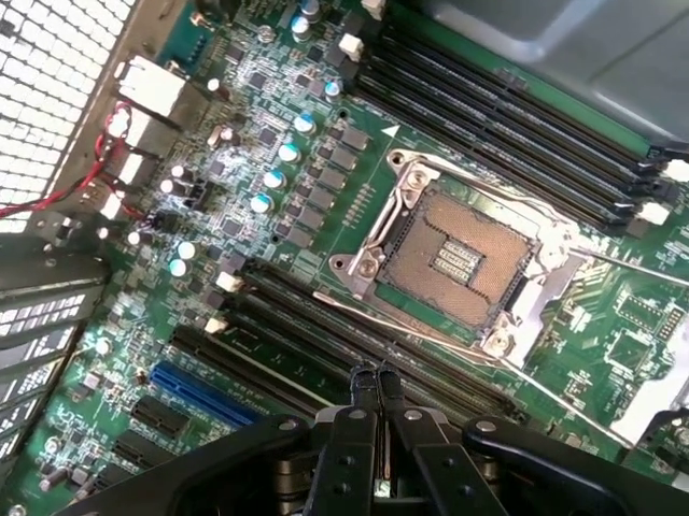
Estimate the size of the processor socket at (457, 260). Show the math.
Real size ≈ 5.8 cm
Edge pixels: (401, 231), (512, 289)
Size in pixels = √((512 - 401)² + (289 - 231)²) = 125 px
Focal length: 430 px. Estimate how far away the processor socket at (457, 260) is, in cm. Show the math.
Depth = focal length × real size / size in pixels = 430 × 5.8 / 125 = 20.0 cm
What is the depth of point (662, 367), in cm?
19.7
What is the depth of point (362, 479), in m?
0.078
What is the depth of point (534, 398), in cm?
20.0
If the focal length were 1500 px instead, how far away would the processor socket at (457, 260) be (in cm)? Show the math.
Depth = focal length × real size / size in pixels = 1500 × 5.8 / 125 = 69.6 cm
